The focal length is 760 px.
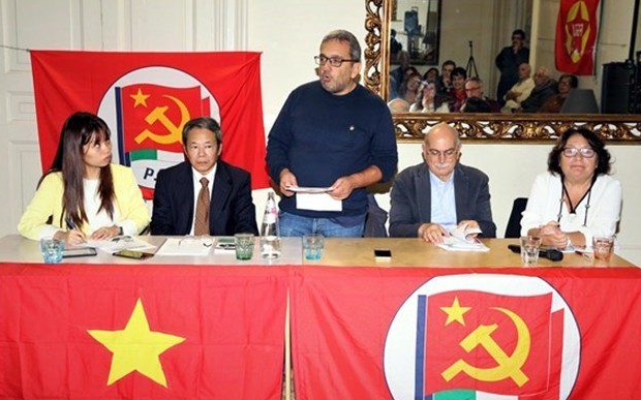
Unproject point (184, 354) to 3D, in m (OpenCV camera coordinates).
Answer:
(-0.45, 0.51, 2.54)

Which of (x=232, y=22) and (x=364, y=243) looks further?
(x=232, y=22)

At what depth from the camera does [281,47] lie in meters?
4.32

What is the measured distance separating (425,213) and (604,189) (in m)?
0.76

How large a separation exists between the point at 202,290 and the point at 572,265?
51.1 inches

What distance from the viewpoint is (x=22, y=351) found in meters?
2.51

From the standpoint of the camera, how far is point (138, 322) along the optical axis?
8.24ft

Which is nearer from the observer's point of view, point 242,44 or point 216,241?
point 216,241

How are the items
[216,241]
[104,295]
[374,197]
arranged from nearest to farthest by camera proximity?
[104,295]
[216,241]
[374,197]

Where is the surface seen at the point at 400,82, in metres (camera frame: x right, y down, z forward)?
(0.46, -0.67, 4.33)

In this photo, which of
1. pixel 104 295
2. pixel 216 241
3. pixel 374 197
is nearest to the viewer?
pixel 104 295

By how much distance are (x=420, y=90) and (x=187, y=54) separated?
1.32m

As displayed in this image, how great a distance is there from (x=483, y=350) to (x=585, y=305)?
38cm

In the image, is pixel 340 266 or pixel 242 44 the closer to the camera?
pixel 340 266

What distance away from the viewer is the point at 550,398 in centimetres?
259

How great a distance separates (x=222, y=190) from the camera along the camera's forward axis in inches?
131

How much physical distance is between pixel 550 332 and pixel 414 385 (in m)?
0.50

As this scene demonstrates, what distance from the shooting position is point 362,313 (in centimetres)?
255

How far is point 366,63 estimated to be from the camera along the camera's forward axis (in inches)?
170

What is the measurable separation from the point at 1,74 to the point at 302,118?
1.99 metres

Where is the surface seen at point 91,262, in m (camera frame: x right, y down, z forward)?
(-0.79, 0.21, 2.63)

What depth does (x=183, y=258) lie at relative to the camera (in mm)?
2698

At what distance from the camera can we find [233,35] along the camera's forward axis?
4.27 m
